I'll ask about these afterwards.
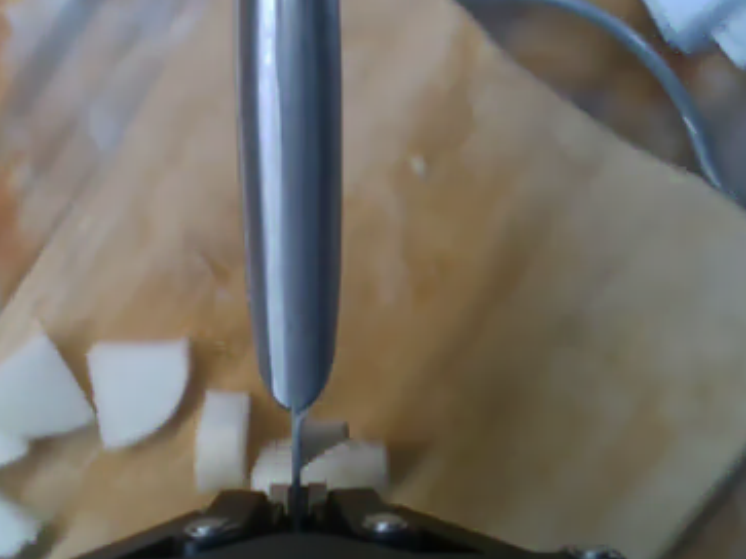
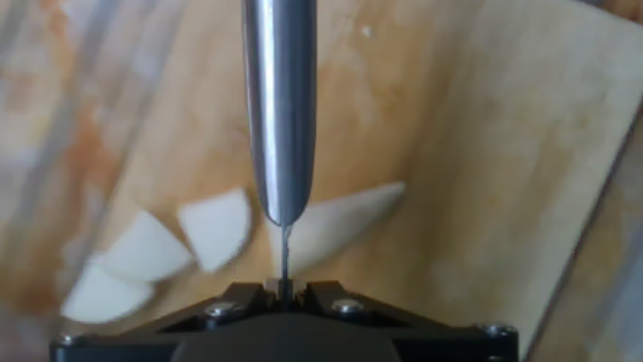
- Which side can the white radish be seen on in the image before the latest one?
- Left
